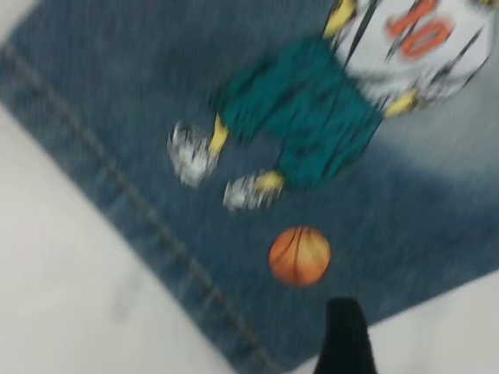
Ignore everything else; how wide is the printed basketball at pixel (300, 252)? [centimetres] Maybe 2.7 cm.
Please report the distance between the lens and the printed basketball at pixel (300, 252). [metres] 0.239 m or so.
